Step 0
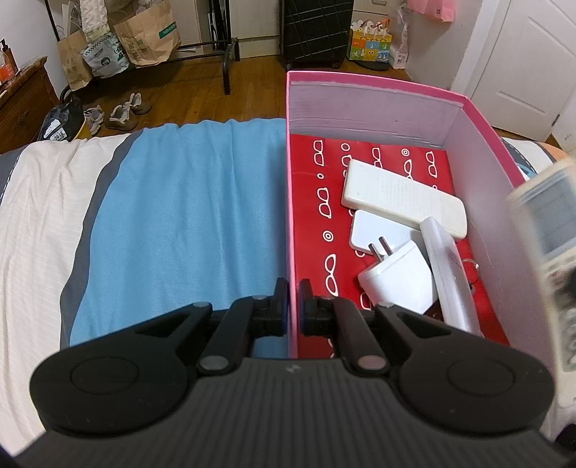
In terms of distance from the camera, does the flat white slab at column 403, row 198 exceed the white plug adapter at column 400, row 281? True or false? True
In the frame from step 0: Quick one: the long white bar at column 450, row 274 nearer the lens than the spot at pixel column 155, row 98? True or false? True
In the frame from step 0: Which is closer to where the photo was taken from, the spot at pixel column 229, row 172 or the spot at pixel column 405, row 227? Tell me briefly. That would be the spot at pixel column 405, row 227.
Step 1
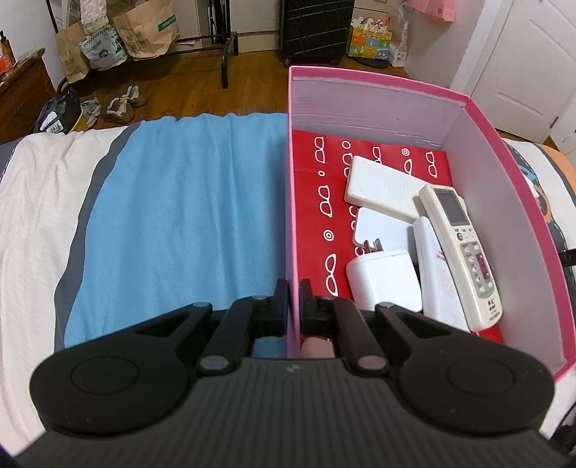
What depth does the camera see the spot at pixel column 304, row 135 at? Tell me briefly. Looks like 26.9 cm.
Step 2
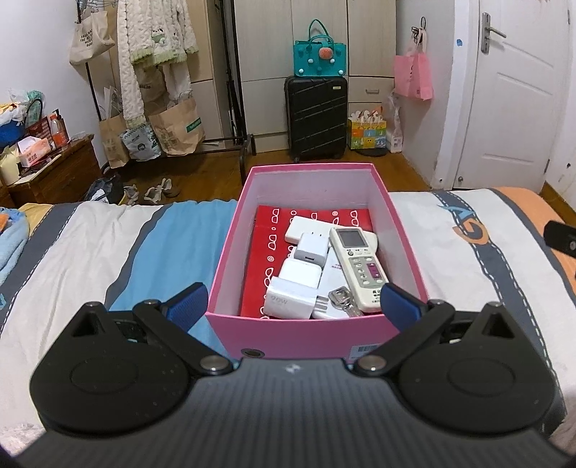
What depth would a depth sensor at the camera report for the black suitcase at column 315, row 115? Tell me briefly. The camera is 147.0 cm from the black suitcase at column 315, row 115.
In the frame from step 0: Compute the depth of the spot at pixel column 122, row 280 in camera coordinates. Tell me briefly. Around 22.7 cm.
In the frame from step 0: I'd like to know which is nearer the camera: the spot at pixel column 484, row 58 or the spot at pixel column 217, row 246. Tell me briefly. The spot at pixel column 217, row 246 is closest.
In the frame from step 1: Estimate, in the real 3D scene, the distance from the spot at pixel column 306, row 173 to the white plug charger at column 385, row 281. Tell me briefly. 12.1 cm
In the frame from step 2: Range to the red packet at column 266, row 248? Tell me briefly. Depth: 39.7 cm.
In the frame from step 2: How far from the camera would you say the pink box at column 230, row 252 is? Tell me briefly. The depth is 30.9 cm.
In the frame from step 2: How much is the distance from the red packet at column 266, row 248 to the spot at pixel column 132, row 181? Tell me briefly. Estimated: 157.9 cm.
